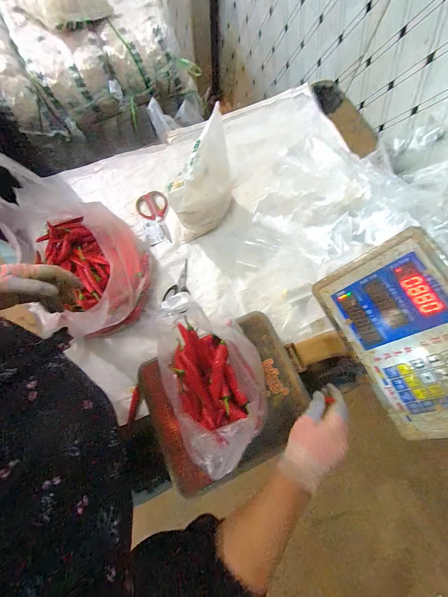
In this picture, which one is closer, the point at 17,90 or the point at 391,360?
the point at 391,360

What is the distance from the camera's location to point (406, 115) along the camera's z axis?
28.95 inches

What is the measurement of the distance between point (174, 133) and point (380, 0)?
70.4 centimetres

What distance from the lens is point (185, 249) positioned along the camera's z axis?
2.316 feet

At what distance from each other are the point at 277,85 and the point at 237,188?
0.80 metres

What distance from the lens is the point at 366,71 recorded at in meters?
0.79

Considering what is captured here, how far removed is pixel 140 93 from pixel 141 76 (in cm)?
5.6

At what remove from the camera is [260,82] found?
1.28m

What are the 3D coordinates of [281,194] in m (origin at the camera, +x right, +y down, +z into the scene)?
(0.186, -0.335, 0.742)

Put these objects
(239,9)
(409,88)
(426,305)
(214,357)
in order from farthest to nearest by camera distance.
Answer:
(239,9), (409,88), (214,357), (426,305)

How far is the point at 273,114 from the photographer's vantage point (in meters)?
0.84

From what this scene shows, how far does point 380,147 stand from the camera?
2.325 ft

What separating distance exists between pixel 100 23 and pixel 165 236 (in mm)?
758

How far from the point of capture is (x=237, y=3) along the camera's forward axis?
1.11 meters

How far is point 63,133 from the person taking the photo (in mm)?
855

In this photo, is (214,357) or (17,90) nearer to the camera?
(214,357)

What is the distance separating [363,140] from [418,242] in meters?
0.86

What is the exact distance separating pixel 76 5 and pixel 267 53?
84.0 centimetres

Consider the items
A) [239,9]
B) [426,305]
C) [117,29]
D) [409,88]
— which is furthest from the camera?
[239,9]

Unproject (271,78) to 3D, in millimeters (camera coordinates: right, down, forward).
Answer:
(241, -1122, 1178)

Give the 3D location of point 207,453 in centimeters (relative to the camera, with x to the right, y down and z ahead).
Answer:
(-2.8, 25.3, 37.8)

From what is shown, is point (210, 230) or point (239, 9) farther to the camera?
point (239, 9)

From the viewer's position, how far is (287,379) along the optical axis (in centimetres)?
52.1
